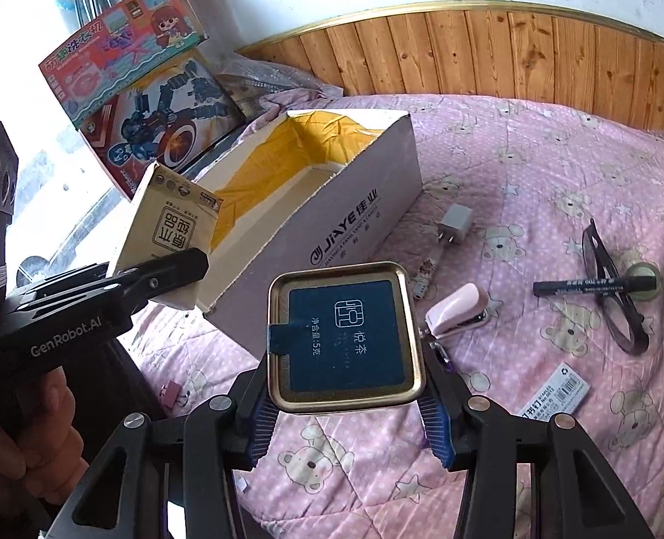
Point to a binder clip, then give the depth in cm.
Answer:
(175,394), 31.4 cm

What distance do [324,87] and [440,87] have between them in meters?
0.34

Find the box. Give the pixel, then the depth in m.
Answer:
(349, 219), 0.293 m

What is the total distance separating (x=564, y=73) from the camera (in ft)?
1.22

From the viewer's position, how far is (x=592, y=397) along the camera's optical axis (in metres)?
0.17

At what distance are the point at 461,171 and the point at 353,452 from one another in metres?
0.39

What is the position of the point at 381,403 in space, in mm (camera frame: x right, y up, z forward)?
(14, -39, 81)

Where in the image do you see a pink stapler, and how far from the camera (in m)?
(458, 310), 0.240 m

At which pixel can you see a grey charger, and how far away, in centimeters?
(455,221), 31.7 centimeters

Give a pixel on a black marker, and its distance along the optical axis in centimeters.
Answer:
[596, 285], 19.9 centimeters

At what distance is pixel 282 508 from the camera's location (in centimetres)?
20.2

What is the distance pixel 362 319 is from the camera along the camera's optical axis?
0.307 feet

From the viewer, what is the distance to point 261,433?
3.11 inches

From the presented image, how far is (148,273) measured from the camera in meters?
0.13

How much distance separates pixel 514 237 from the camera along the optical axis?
30.2cm

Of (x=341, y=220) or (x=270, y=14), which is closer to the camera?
(x=341, y=220)

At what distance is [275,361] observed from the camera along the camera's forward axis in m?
0.09

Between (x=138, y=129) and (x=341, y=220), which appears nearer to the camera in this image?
(x=341, y=220)

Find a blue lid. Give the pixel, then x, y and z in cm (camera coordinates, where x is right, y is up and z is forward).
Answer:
(345, 337), at (0.4, -2.1, 9.2)

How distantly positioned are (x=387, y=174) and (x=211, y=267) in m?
0.29

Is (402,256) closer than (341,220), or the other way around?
(341,220)

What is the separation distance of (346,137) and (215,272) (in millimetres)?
275

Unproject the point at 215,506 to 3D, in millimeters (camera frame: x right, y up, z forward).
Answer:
(-24, -48, 44)
